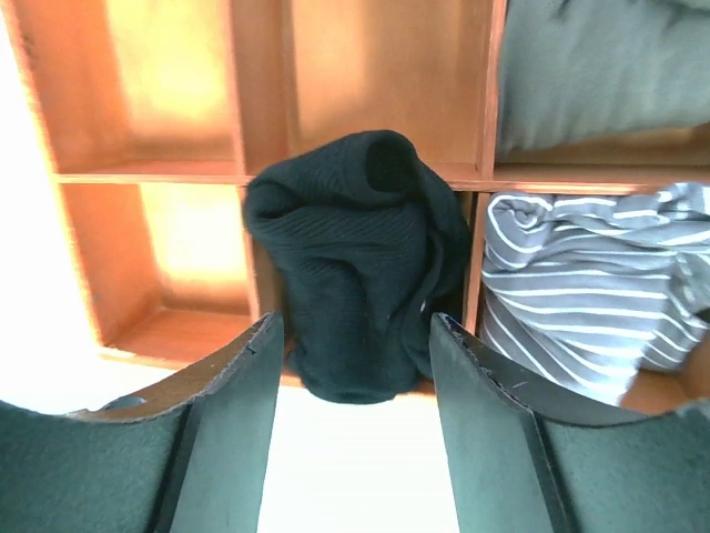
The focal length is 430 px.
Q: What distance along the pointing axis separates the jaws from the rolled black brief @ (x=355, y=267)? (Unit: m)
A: 0.013
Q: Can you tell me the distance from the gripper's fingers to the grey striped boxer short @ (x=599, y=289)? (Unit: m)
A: 0.082
